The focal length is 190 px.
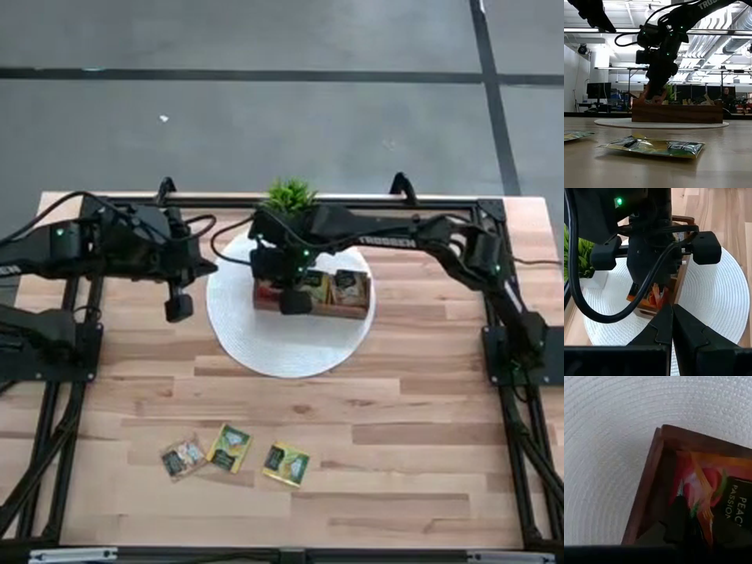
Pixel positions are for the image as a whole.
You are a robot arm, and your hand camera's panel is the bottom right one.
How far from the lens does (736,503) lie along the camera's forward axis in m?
0.104

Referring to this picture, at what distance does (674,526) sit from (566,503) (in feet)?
0.451

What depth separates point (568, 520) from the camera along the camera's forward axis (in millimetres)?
175

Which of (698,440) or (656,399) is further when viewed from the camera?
(656,399)

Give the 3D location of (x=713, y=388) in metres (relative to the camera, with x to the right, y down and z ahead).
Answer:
(0.052, -0.076, 0.176)

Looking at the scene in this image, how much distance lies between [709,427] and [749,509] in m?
0.095

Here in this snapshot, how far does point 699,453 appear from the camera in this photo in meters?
0.111

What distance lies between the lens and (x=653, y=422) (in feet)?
0.578

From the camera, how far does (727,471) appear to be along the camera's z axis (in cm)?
10.8

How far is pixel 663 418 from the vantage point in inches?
6.93

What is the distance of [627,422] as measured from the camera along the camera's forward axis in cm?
17.7

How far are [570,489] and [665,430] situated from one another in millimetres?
110

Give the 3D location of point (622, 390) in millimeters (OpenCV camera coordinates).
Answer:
(-32, -73, 178)

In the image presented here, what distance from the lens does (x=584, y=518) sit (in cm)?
17.4

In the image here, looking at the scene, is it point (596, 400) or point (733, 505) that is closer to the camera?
point (733, 505)

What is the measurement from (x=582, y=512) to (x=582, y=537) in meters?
0.022

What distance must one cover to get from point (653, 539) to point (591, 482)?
0.423ft

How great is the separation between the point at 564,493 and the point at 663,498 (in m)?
0.102

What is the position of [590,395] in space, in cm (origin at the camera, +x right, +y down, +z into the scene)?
(-6.1, -6.7, 17.8)

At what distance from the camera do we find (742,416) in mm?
174

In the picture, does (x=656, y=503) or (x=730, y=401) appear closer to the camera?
(x=656, y=503)
